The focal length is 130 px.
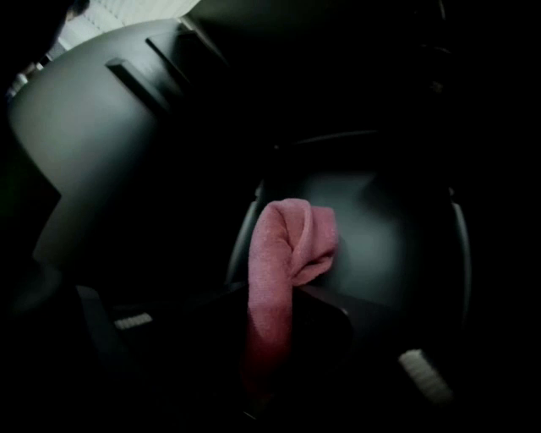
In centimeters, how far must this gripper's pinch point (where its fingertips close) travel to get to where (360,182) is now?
15.0

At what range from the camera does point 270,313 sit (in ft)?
0.198

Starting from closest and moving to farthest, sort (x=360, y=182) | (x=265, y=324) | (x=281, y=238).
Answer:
(x=265, y=324) < (x=281, y=238) < (x=360, y=182)

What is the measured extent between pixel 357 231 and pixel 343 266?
0.126ft

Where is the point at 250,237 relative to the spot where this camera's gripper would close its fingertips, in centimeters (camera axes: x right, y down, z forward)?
(-2.2, -2.6, 6.2)

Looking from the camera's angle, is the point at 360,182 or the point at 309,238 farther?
the point at 360,182

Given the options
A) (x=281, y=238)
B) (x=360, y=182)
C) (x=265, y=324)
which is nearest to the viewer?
(x=265, y=324)

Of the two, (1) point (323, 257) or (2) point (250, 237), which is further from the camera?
(2) point (250, 237)

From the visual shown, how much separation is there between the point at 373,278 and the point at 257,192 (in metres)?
0.184

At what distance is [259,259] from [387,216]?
13.2 cm

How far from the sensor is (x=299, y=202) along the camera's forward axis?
0.102m

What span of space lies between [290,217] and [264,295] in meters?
0.056

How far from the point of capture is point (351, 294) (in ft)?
0.311

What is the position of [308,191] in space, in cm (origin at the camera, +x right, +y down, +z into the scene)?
(4.8, -3.3, 16.1)

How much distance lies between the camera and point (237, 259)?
160 mm

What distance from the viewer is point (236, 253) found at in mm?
163

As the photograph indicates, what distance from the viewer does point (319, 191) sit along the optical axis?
0.155 metres

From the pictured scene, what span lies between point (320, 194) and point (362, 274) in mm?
99

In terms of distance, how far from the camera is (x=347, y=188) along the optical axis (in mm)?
138

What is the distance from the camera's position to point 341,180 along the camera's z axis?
0.146 metres

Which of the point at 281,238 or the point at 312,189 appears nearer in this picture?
the point at 281,238

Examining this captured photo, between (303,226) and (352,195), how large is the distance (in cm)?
8.4

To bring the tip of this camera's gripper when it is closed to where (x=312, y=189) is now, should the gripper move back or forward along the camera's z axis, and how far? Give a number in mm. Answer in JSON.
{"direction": "forward", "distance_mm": 54}

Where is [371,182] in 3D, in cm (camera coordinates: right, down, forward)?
(11.7, -4.1, 12.6)

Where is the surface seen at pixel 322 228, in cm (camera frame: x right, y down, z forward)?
(4.0, 0.9, 9.9)

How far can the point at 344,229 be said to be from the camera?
12.3 cm
